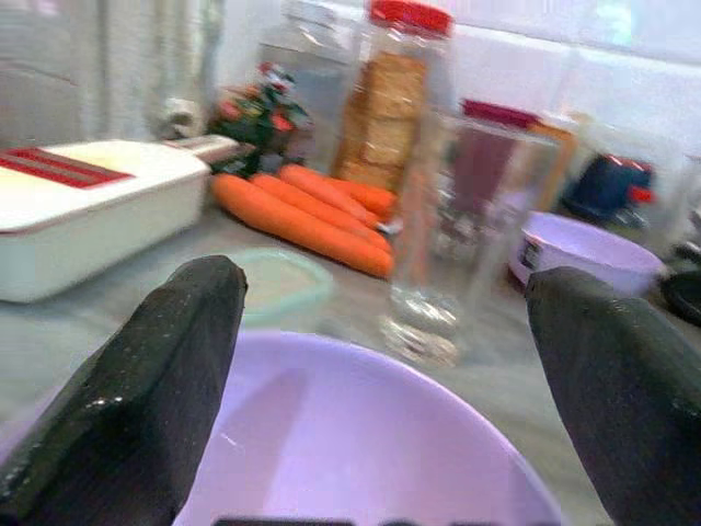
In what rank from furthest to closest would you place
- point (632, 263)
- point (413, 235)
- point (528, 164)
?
point (632, 263) → point (413, 235) → point (528, 164)

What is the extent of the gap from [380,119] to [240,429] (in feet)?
1.498

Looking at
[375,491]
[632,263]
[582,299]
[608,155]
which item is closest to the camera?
[582,299]

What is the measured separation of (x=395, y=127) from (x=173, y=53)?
43.0 cm

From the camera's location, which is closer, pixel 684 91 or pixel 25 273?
pixel 25 273

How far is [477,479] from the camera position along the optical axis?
0.142m

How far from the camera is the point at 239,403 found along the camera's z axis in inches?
6.22

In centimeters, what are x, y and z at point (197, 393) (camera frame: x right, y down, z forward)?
(-2.5, 2.2, 7.2)

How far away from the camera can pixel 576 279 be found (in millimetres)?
88

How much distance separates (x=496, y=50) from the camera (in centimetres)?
58.3

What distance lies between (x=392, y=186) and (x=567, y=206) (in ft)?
0.685

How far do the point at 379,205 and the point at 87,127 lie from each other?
24.46 inches

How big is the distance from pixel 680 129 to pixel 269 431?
58.8cm

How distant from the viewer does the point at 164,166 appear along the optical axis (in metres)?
0.367

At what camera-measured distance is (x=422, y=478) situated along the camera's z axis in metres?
0.153

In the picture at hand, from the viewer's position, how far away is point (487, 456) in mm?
143

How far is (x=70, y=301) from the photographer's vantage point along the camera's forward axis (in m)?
0.274

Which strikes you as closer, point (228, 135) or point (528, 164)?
point (528, 164)

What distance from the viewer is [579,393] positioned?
0.080 meters

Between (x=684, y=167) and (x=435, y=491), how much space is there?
53.6 cm

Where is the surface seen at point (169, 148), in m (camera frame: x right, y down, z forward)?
(-0.170, -0.105, 0.421)

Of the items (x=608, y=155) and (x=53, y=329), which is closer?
(x=53, y=329)

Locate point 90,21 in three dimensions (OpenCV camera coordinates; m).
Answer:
(-0.441, -0.406, 0.759)
